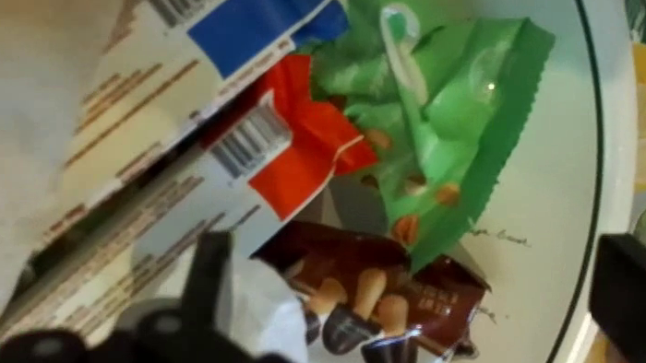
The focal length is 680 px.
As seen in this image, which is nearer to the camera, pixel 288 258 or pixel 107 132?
pixel 107 132

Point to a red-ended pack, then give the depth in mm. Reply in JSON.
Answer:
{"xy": [185, 216], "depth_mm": 203}

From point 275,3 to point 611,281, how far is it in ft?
0.369

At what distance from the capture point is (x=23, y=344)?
10.3cm

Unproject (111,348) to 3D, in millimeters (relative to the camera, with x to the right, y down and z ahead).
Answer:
(-35, 28, 112)

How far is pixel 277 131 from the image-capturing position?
205 mm

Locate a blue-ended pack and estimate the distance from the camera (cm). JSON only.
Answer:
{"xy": [185, 85], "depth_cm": 19.0}

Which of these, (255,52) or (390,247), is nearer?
(255,52)

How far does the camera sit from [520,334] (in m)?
0.250

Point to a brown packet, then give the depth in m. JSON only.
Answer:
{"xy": [376, 319], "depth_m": 0.231}

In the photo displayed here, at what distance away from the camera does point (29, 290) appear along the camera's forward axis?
19.8cm

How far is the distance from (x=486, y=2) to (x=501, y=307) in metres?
0.111

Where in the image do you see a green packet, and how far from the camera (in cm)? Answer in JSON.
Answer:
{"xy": [434, 85], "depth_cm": 20.4}

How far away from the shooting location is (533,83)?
0.650 feet

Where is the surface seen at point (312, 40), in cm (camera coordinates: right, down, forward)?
(-0.3, -4.2, 20.0)

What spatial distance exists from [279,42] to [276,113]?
2.2 cm

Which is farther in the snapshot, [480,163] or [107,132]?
[480,163]

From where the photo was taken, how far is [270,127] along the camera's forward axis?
0.205 metres

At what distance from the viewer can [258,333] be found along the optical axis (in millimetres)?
178

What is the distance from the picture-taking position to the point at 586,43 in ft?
0.653
